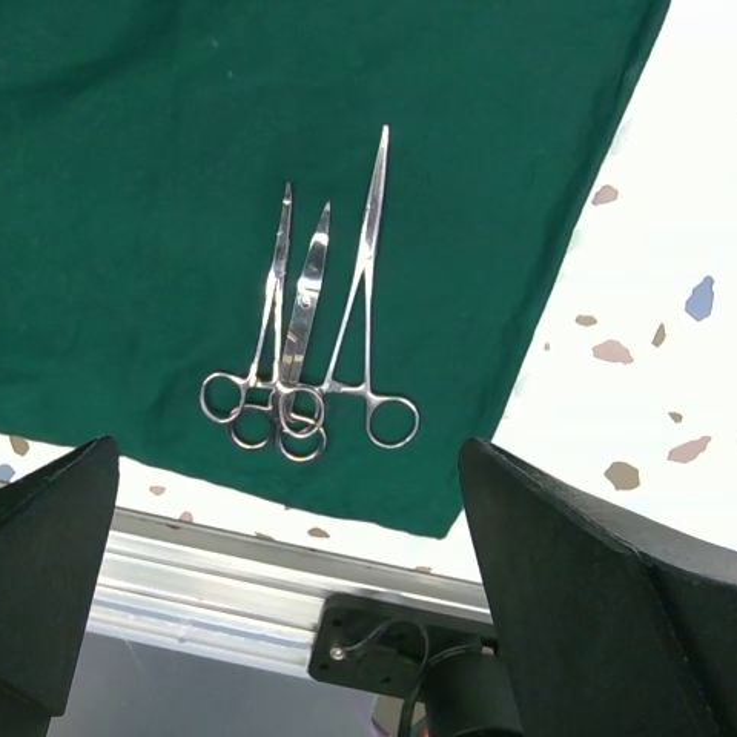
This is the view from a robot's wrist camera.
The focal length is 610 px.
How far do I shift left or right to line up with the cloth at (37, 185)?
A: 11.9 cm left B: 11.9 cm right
A
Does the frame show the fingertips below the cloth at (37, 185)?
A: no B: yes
B
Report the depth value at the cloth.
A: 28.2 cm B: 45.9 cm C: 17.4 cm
A
